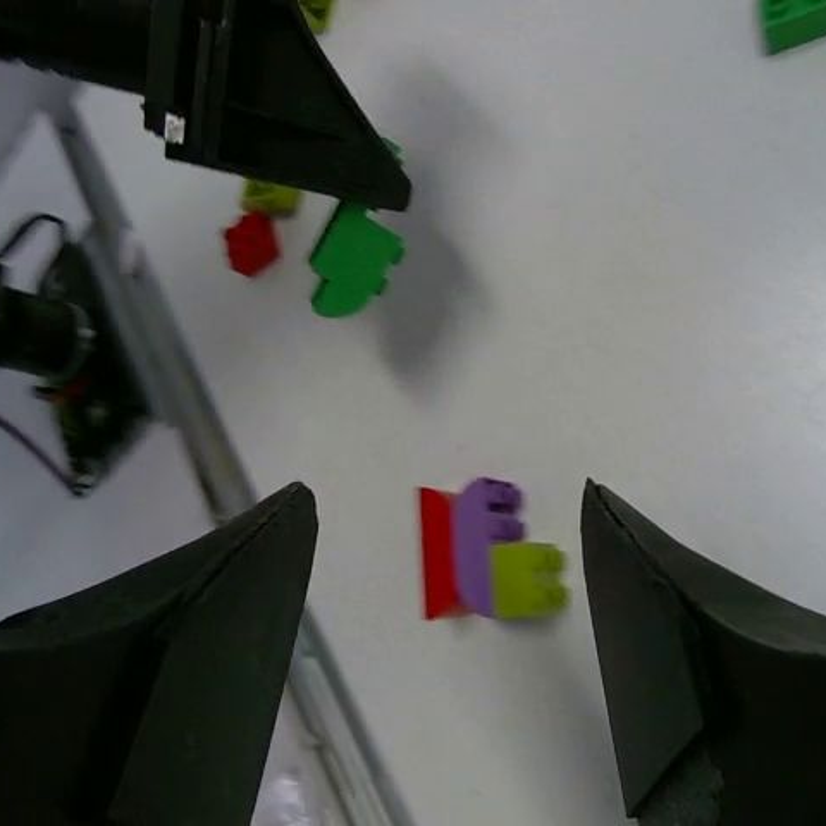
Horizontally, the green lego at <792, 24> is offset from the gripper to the right.
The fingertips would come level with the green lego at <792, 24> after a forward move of 0.239 metres.
